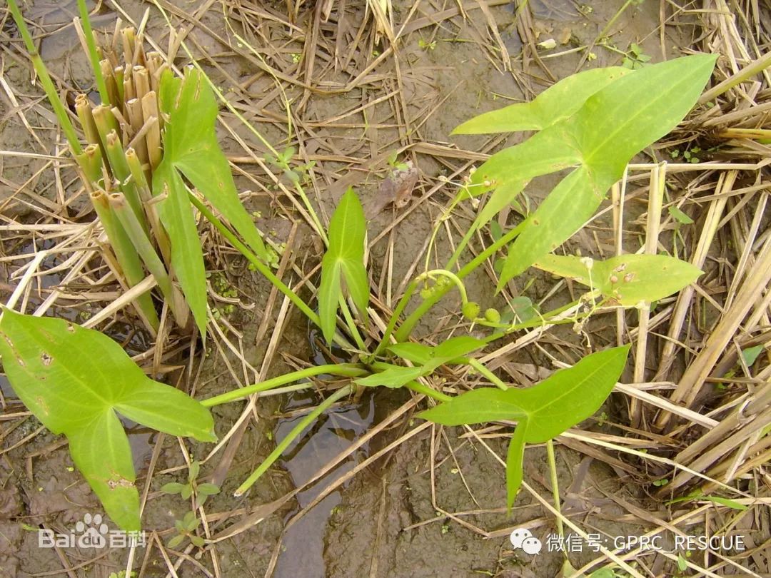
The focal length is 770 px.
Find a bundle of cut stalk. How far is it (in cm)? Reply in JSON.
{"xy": [128, 166], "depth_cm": 50.3}
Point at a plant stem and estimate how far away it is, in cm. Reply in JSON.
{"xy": [285, 379], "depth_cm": 55.6}
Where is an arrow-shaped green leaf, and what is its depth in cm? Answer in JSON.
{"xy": [201, 173], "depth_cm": 50.9}
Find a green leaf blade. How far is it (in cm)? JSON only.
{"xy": [545, 105], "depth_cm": 57.7}
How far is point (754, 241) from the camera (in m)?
0.706
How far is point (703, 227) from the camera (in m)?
0.704
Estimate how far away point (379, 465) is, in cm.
63.8
